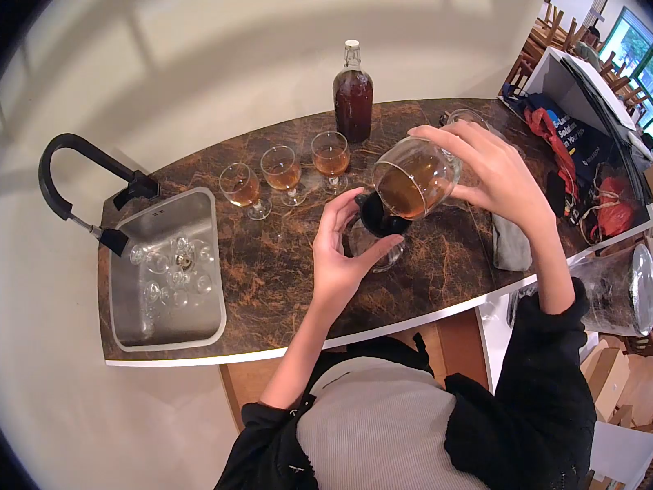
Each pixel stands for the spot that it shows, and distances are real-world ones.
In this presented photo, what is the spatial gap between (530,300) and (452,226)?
27.2 centimetres

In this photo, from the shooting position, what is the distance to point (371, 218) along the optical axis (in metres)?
0.299

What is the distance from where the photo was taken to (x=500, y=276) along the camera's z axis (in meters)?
0.505

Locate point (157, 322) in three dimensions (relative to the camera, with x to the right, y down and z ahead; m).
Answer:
(-0.625, 0.278, 0.739)

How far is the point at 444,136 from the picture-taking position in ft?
0.642

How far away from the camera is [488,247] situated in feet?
1.721

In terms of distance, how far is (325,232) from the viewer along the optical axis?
278 mm

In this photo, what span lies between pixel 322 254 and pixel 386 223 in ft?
0.297

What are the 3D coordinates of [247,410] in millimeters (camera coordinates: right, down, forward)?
(-129, 260, 322)

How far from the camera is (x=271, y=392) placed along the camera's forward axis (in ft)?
1.060

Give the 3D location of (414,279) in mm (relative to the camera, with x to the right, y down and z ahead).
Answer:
(191, 76, 523)

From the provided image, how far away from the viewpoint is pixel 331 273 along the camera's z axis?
0.276m

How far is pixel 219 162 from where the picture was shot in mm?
662

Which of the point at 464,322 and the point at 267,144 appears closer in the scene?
the point at 267,144

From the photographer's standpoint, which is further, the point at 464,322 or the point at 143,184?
the point at 464,322

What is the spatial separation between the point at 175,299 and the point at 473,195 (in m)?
0.884

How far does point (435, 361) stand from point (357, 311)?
106.8cm

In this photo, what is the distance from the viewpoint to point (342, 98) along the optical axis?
0.501 m

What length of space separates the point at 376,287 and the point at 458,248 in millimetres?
218

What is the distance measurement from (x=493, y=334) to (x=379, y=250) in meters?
0.741
